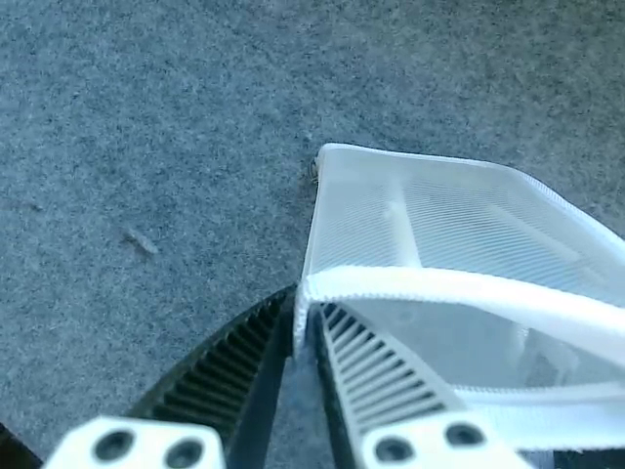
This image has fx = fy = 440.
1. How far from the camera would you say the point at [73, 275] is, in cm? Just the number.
30.2
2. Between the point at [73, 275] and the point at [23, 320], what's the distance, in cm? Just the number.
4.4
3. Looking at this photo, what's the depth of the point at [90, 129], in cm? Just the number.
32.1
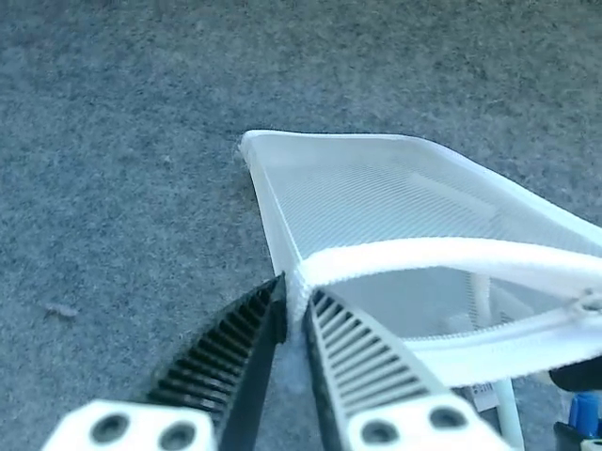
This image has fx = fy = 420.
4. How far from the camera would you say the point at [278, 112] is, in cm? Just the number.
32.4
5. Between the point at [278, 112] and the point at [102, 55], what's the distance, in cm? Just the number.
15.4
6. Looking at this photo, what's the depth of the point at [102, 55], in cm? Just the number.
34.6
